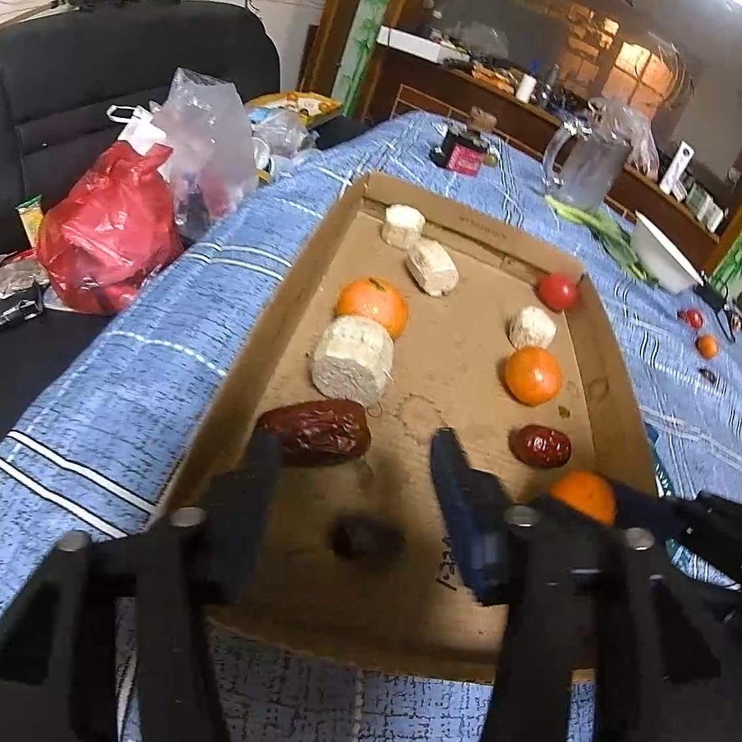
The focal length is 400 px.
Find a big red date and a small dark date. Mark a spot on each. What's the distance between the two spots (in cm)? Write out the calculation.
Big red date: at (318, 432), depth ≈ 14.1 cm
Small dark date: at (360, 537), depth ≈ 13.5 cm
Gap in the image plane ≈ 4.2 cm
Depth gap = 14.1 - 13.5 = 0.6 cm
Total distance = sqrt(gap in the image plane^2 + depth gap^2) = sqrt(4.2^2 + 0.6^2) = 4.2 cm
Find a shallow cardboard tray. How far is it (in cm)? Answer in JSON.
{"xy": [613, 377], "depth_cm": 22.5}
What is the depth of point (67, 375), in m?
0.147
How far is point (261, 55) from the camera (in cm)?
101.0
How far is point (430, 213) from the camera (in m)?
0.303
